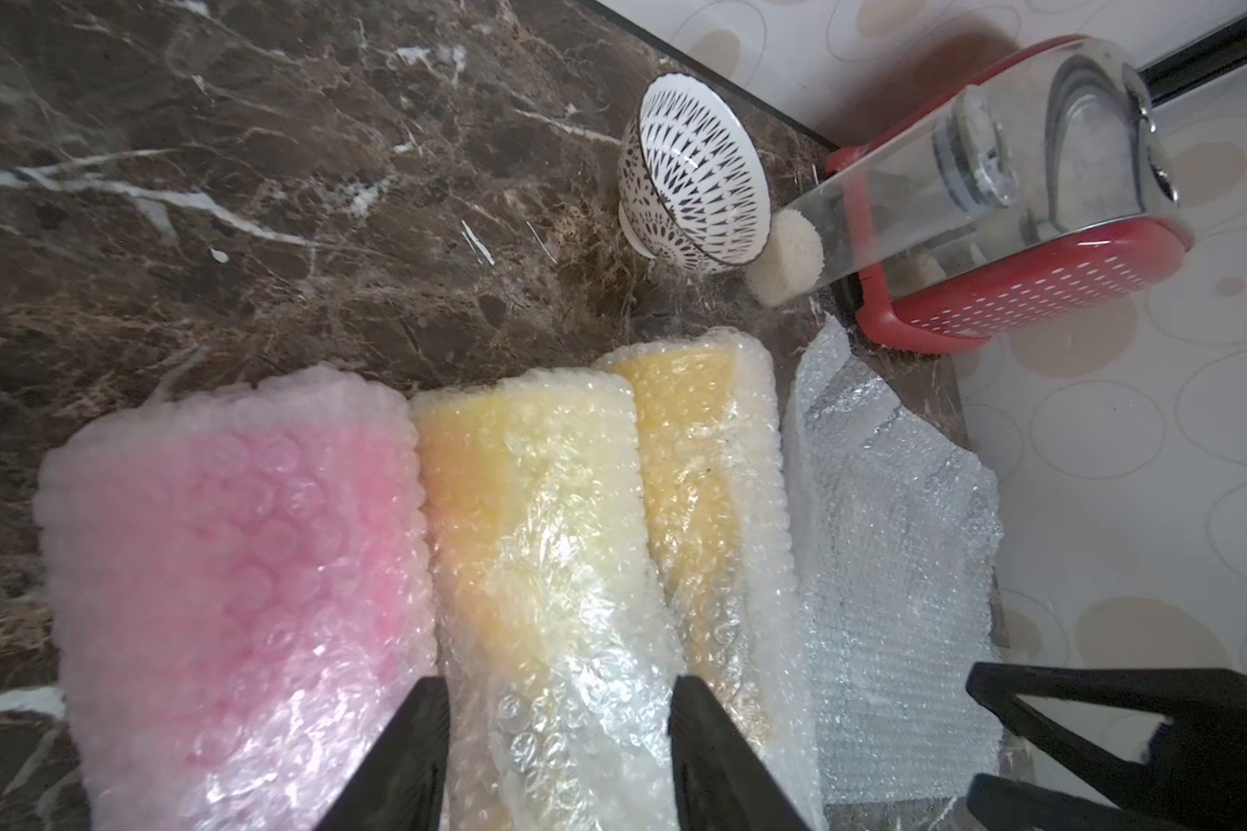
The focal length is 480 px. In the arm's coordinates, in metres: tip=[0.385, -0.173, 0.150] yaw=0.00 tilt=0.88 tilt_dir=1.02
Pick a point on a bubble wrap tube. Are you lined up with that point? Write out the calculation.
Bubble wrap tube: at (705, 381)
Going straight down, the gripper lands at: (442, 650)
Offset right in the image ~ 0.108 m
Offset up in the image ~ 0.097 m
Image right, in the arm's axes = (cos(yaw), sin(yaw)) = (cos(0.00), sin(0.00)) = (1.000, 0.000)
Image up, in the arm's axes = (-sin(yaw), cos(yaw)) = (0.000, 1.000)
Move = offset right * image right + offset up * image up = 0.108 * (1.000, 0.000) + 0.097 * (0.000, 1.000) = (0.108, 0.097) m
Target = tip + move = (0.385, -0.173) + (0.108, 0.097) = (0.493, -0.076) m
Distance to move = sqrt(0.108**2 + 0.097**2) = 0.145 m
Lined up (within 0.02 m)? 0.145 >= 0.02, so no
